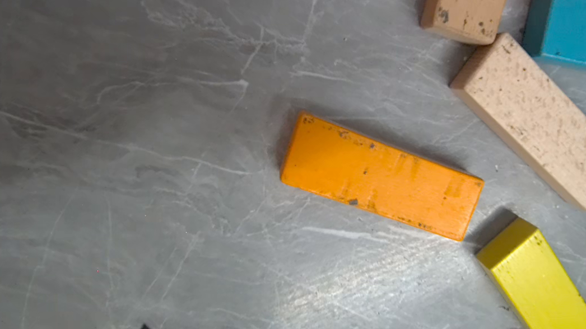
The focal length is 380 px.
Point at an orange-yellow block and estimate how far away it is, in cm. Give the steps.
Position in the image: (380, 176)
Endpoints: (288, 145), (472, 215)
Apparent size = sqrt((472 - 288)^2 + (215 - 145)^2) = 197 px
Physical size: about 8.6 cm
Distance from the camera = focal length * physical size / apparent size = 380 * 8.6 / 197 = 16.6 cm
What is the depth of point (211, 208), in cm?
16.3
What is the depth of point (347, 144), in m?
0.153
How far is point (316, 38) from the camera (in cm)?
15.9
